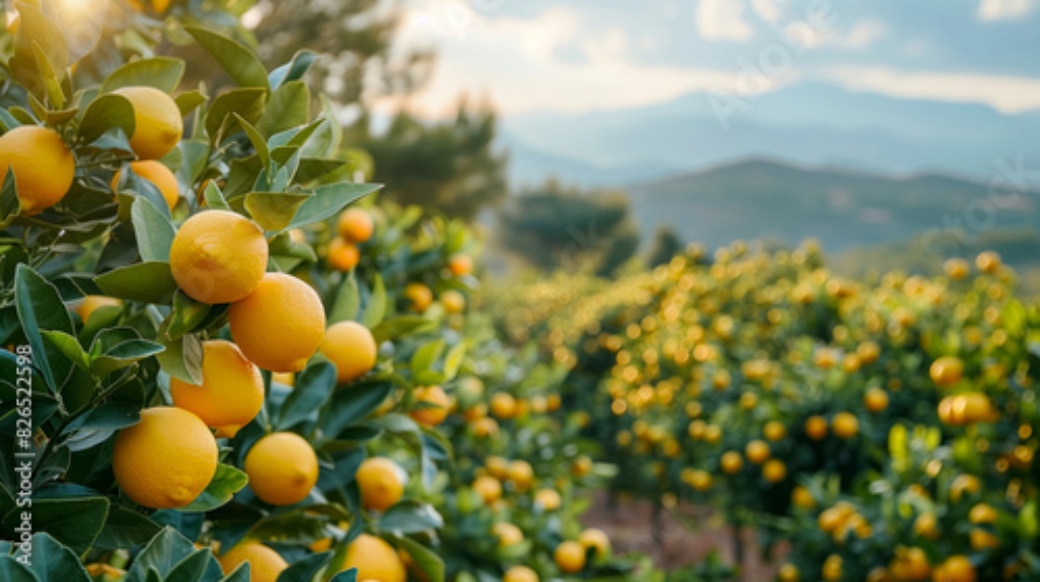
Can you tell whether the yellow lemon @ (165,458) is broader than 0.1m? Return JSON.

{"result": false}

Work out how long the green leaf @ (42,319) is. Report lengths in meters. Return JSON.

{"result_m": 0.089}

